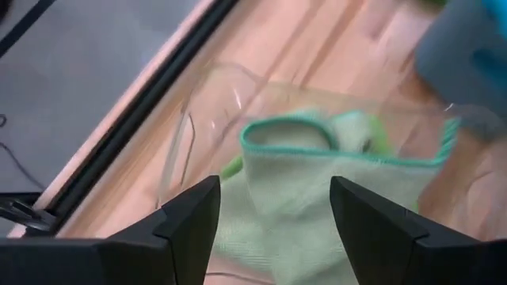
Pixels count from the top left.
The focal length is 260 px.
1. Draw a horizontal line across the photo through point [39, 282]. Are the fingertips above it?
yes
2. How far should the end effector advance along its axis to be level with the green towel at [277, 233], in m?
0.066
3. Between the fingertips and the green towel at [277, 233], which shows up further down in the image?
the green towel at [277, 233]
